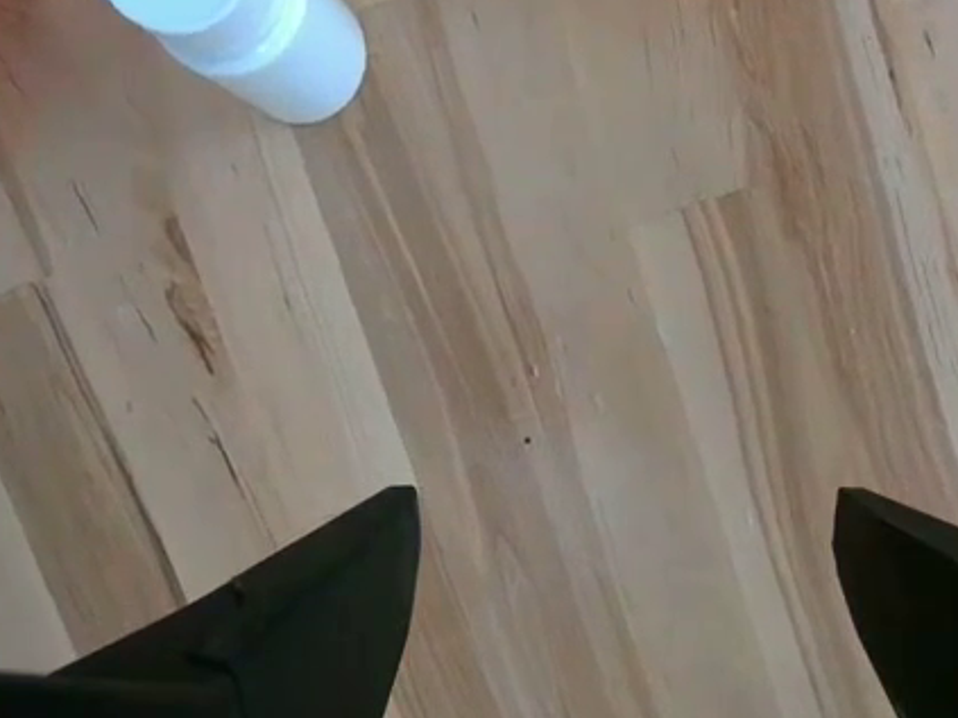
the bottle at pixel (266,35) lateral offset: 3.1 in left
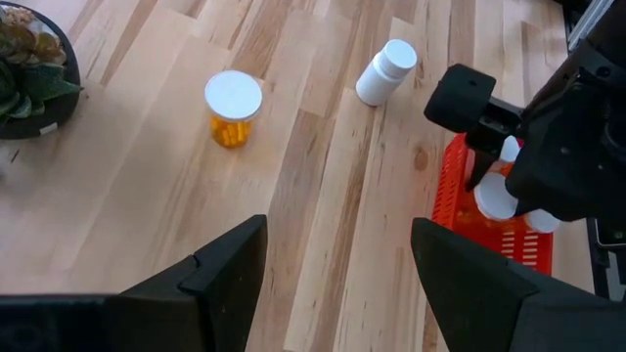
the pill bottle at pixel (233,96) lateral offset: 3.0 in left
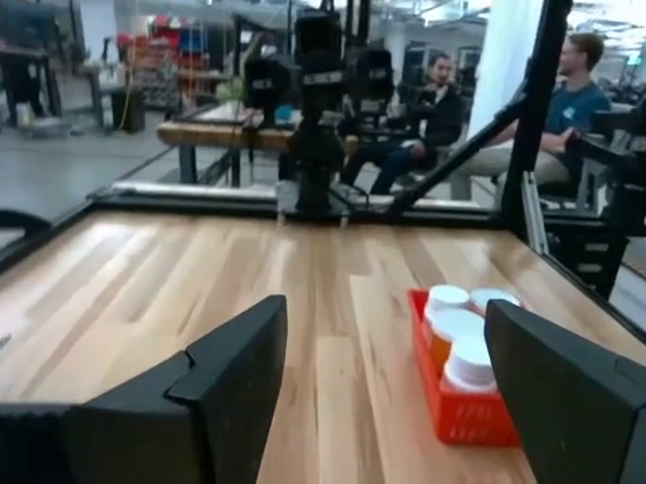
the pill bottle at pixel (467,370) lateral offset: 2.8 in right
